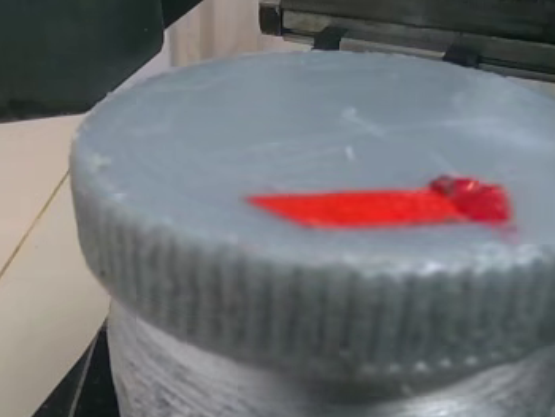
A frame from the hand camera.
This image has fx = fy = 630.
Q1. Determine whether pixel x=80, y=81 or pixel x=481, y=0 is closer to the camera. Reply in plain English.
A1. Pixel x=80, y=81, it seems.

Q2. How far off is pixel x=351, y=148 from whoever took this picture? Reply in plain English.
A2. Pixel x=351, y=148 sits about 2.3 inches away.

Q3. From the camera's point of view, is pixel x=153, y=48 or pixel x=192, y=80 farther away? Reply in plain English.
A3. Pixel x=153, y=48 is deeper.

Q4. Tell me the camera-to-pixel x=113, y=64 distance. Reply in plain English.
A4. Around 3.2 inches.

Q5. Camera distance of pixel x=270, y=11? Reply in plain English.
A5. Close to 4.8 inches.

